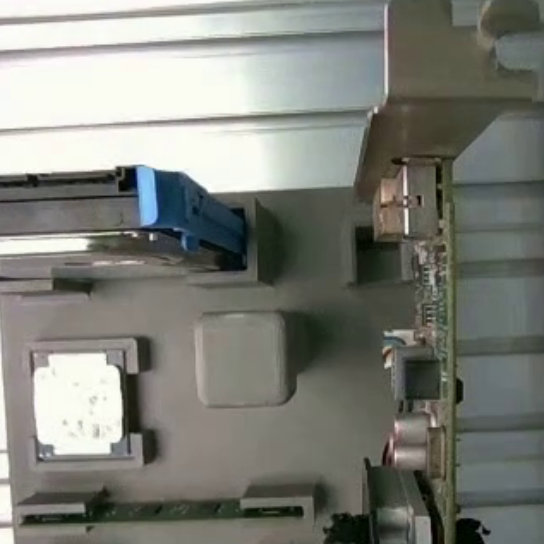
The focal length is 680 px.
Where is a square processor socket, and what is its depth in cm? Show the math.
Pixel: (83, 393)
Endpoints: (86, 340), (90, 468)
Size in pixels = sqrt((90 - 86)^2 + (468 - 340)^2) = 128 px
Actual size ≈ 6.4 cm
Distance = focal length * actual size / size in pixels = 680 * 6.4 / 128 = 34.0 cm
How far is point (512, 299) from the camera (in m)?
0.347
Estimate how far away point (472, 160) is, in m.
0.344
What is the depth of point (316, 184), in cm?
34.6
